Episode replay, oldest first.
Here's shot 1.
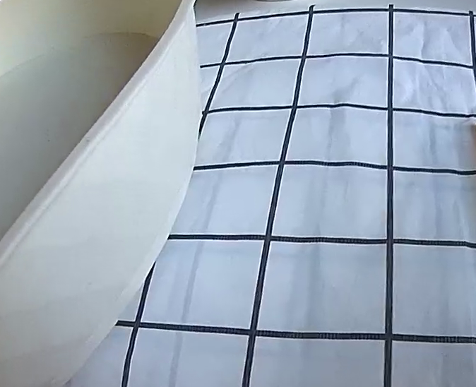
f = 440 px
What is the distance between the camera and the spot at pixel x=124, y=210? 13 cm
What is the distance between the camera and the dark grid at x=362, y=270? 15 cm
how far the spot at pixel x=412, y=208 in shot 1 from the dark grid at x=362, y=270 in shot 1 4 cm
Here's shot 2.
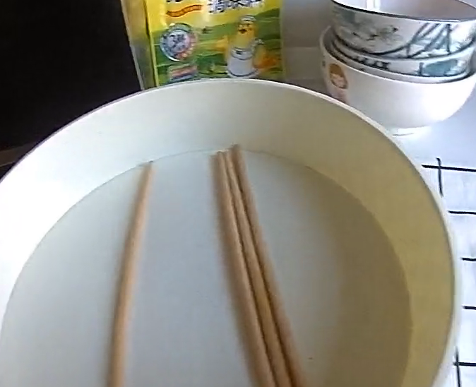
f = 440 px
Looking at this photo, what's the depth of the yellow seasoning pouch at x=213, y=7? 39 cm
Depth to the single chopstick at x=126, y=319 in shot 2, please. 24 cm
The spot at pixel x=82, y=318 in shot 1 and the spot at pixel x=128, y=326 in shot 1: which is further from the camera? the spot at pixel x=128, y=326 in shot 1
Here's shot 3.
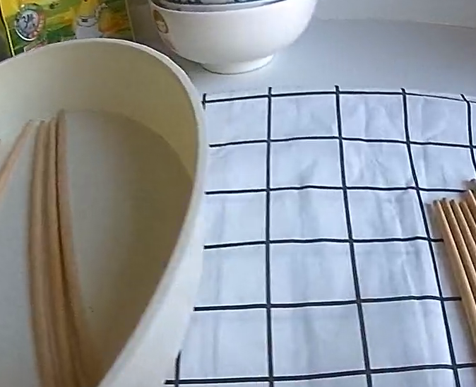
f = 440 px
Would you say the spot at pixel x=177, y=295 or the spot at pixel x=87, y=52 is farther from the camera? the spot at pixel x=87, y=52
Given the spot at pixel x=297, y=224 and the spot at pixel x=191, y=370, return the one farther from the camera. the spot at pixel x=297, y=224
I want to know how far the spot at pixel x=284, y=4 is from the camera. 29 cm
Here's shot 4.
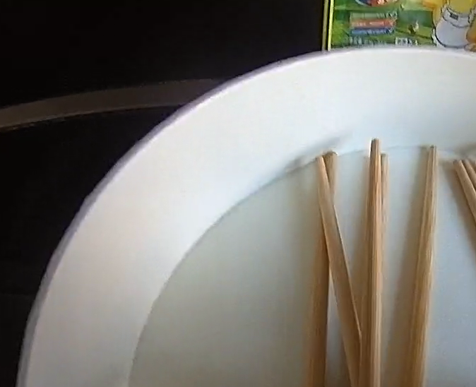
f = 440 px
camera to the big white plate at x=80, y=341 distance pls 13 cm
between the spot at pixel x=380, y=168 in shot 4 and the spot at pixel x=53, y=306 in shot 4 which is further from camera the spot at pixel x=380, y=168 in shot 4
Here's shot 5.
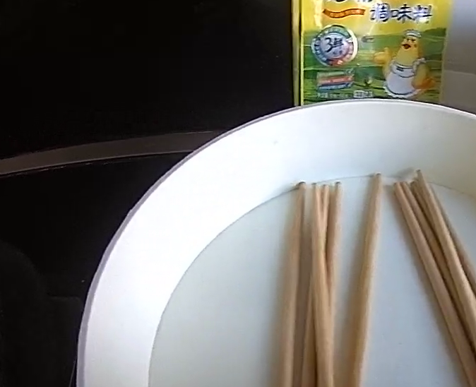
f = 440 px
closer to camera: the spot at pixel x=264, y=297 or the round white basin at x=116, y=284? the round white basin at x=116, y=284
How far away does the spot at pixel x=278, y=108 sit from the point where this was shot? 34 cm
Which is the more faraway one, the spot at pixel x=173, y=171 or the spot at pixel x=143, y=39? the spot at pixel x=143, y=39
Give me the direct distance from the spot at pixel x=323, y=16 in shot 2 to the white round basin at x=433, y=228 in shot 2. 28 cm
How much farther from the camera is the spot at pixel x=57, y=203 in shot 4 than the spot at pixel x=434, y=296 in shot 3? 5 cm
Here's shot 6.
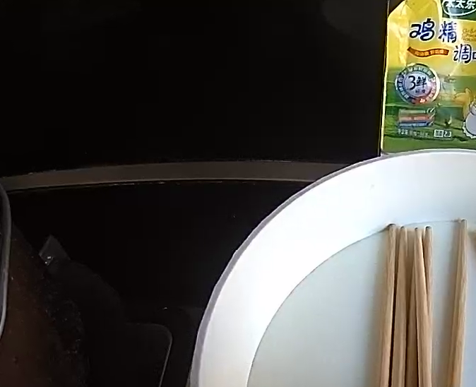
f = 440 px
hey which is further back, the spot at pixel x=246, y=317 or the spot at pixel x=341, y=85 the spot at pixel x=341, y=85
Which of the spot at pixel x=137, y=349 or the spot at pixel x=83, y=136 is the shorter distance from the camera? the spot at pixel x=137, y=349
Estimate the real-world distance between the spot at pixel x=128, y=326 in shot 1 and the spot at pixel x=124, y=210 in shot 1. 6 cm
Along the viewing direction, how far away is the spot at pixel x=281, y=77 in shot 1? 23 cm
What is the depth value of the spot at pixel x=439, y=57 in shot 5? 34 cm
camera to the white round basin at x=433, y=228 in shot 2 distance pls 20 cm
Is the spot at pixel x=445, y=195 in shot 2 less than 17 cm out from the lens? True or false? false
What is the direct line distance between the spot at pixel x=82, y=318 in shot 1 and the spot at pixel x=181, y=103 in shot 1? 8 cm
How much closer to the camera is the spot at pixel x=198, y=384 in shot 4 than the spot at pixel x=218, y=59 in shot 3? 18 cm
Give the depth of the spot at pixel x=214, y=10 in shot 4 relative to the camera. 25 cm
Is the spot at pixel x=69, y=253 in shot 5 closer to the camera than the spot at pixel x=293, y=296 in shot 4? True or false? false
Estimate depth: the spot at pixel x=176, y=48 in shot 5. 32 cm
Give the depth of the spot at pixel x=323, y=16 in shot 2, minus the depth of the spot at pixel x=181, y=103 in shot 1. 25 cm
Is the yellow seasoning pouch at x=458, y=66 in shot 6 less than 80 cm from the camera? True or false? true
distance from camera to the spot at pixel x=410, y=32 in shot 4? 27 cm
